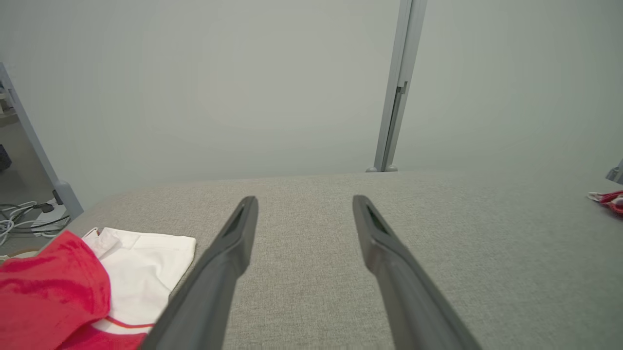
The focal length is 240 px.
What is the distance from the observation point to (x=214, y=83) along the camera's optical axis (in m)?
0.613

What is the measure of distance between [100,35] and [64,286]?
1.995 feet

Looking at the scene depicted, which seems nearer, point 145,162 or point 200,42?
point 200,42

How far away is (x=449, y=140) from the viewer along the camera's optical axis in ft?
2.579

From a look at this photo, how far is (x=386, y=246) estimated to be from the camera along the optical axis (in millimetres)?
76

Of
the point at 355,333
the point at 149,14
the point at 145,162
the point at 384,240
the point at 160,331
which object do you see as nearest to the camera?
the point at 160,331

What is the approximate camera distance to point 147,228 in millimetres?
315

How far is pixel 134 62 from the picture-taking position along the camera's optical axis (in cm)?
56.3

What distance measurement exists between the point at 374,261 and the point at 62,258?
0.329 m

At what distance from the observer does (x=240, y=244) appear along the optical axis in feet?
0.264

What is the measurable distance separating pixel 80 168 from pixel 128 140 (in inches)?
7.34

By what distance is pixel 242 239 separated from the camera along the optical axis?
82 millimetres

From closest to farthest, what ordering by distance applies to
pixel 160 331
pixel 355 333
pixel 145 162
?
pixel 160 331 < pixel 355 333 < pixel 145 162

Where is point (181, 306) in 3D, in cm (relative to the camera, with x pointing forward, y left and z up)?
(5.9, 3.3, -3.1)

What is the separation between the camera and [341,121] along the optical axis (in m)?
0.707

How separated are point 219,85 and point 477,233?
64.3 centimetres

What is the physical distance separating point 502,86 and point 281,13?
0.683 metres

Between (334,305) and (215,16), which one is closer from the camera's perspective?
(334,305)

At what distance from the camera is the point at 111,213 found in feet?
1.156

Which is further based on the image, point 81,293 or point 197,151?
point 197,151

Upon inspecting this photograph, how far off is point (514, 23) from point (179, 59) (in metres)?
0.895

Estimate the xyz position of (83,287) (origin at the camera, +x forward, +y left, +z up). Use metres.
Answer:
(0.207, 0.210, -0.094)

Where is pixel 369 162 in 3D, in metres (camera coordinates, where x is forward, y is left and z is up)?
(0.787, -0.186, 0.075)
